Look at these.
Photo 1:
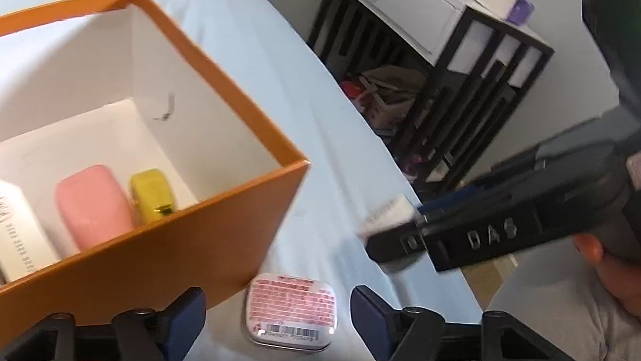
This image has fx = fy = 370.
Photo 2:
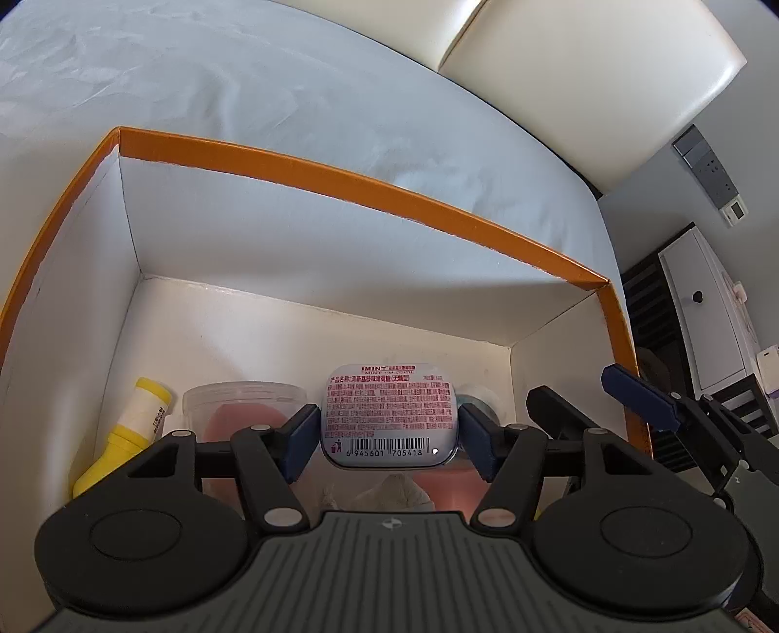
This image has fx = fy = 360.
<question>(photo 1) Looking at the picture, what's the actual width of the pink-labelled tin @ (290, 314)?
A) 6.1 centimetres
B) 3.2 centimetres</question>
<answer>A) 6.1 centimetres</answer>
